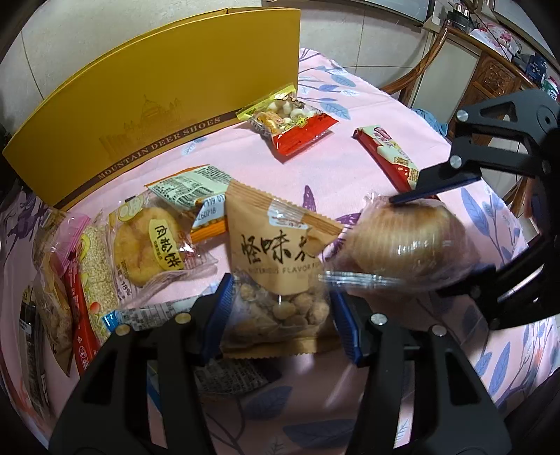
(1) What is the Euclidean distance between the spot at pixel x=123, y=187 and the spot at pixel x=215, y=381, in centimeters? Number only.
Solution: 18.6
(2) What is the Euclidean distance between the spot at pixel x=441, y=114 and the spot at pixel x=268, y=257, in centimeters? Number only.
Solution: 109.2
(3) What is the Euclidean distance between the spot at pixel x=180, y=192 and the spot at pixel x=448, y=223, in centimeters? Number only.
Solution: 15.7
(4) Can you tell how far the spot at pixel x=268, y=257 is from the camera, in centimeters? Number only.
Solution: 9.3
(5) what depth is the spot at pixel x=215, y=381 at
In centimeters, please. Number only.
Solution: 8.0
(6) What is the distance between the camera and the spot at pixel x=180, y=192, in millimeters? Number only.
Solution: 123
